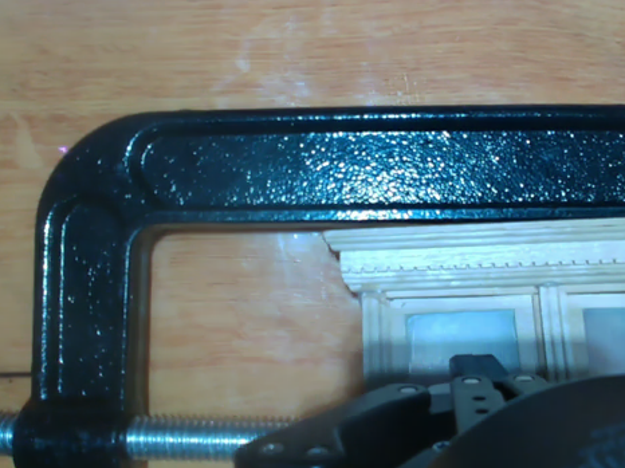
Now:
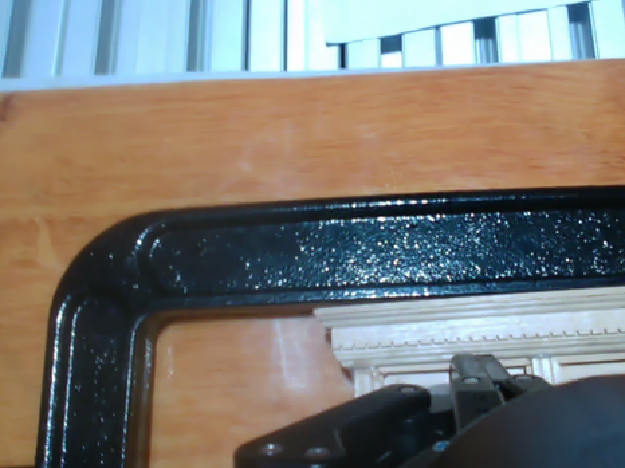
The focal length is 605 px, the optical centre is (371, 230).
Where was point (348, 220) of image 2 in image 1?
[357, 133]
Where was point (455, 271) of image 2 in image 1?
[470, 193]
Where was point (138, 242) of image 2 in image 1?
[128, 147]
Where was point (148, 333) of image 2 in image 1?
[143, 245]
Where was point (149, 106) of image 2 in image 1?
out of view
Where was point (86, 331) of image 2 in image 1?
[77, 241]
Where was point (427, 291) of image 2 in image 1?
[439, 214]
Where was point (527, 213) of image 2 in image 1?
[551, 133]
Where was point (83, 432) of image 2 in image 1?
[80, 344]
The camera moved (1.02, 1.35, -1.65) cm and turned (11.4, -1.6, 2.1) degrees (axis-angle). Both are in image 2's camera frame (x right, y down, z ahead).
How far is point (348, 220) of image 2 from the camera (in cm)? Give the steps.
Match in image 1: (357, 133)
Lens distortion: small
With the camera's turn undone = (357, 133) rotated by (-11.4, 1.6, -2.1) degrees = (373, 254)
Parallax in y = 254 − 220 = 34 px
Pixels from centre = 254 − 230 = 24 px
Depth = (focal length × move down − pixels from centre × move ahead) / parallax = (605 × 1.35 − 24 × (-1.65)) / 34 = (816.75 − (-39.6)) / 34 = 856.35 / 34 = 25.2 cm
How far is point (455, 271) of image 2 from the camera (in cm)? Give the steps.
Match in image 1: (470, 193)
Lens distortion: small
With the camera's turn undone = (470, 193) rotated by (-11.4, 1.6, -2.1) degrees = (489, 310)
Parallax in y = 310 − 271 = 39 px
Pixels from centre = 310 − 230 = 80 px
Depth = (focal length × move down − pixels from centre × move ahead) / parallax = (605 × 1.35 − 80 × (-1.65)) / 39 = (816.75 − (-132)) / 39 = 948.75 / 39 = 24.3 cm
